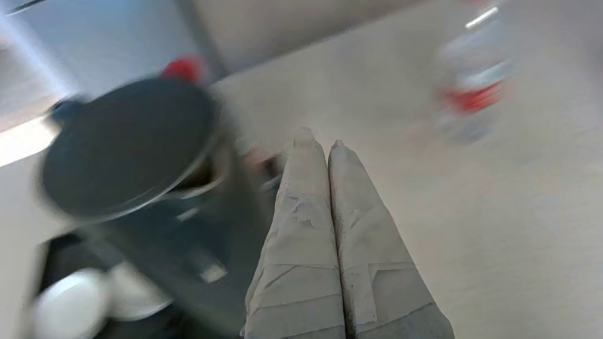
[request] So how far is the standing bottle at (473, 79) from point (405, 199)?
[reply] 14 cm
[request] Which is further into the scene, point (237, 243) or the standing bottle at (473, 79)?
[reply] The standing bottle at (473, 79)
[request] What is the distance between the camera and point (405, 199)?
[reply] 43 cm
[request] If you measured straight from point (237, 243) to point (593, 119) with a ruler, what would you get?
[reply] 43 cm
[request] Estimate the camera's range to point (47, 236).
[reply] 50 cm
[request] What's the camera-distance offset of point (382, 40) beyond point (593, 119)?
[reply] 20 cm
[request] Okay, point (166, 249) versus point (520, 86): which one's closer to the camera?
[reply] Point (166, 249)
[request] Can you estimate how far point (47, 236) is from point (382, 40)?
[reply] 58 cm
